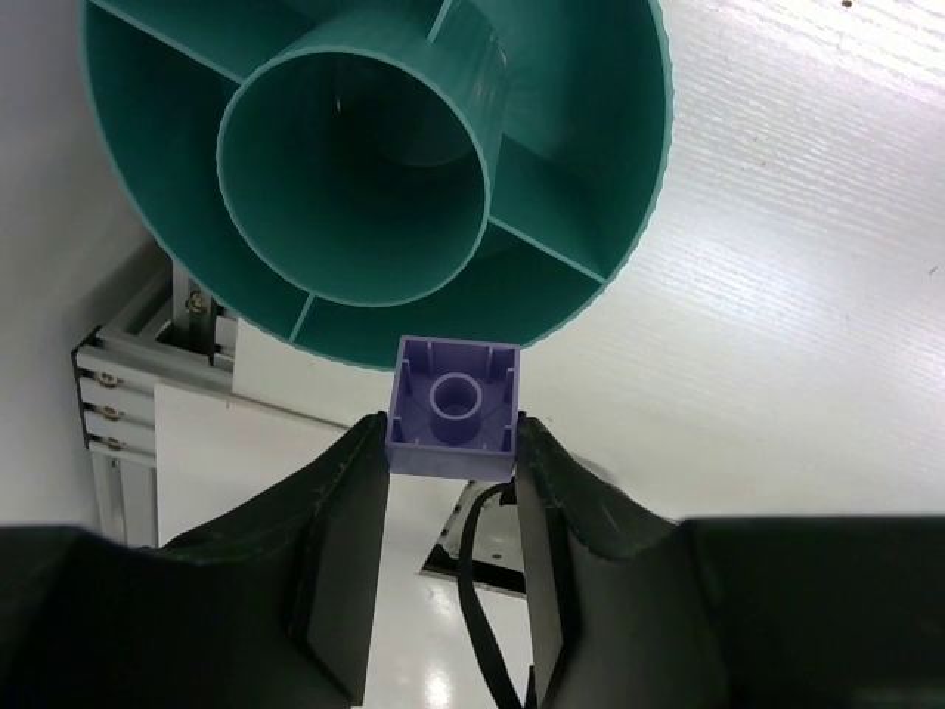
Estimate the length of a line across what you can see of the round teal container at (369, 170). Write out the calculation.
Physical size ~ 14.3 cm
Edge pixels: (126, 183), (659, 183)
Size in pixels = 659 - 126 = 533 px
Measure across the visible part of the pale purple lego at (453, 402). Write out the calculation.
Physical size ~ 3.4 cm
Edge pixels: (448, 478), (458, 341)
Size in pixels = sqrt((458 - 448)**2 + (478 - 341)**2) = 137 px
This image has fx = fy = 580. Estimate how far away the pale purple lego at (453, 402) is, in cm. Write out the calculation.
Depth = focal length * physical size / size in pixels = 580 * 3.4 / 137 = 14.4 cm
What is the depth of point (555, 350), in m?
0.300
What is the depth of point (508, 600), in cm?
44.8
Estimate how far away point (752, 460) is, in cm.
34.0
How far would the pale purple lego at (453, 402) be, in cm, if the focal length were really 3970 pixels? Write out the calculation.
Depth = focal length * physical size / size in pixels = 3970 * 3.4 / 137 = 98.5 cm
